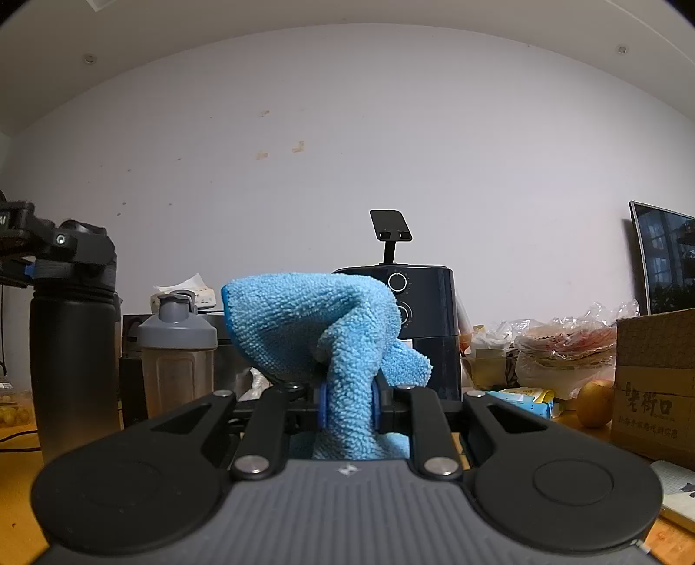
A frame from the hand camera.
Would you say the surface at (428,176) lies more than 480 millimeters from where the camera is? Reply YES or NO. YES
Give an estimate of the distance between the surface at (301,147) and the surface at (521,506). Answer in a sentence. As the crow flies, the surface at (301,147) to the surface at (521,506) is 1193 millimeters.
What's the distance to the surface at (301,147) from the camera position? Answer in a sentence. From the lens, the surface at (301,147) is about 1076 millimeters away.
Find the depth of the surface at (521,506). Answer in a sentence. In this image, the depth of the surface at (521,506) is roughly 40 millimeters.
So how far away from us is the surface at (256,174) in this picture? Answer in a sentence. The image puts the surface at (256,174) at a depth of 1069 millimeters.
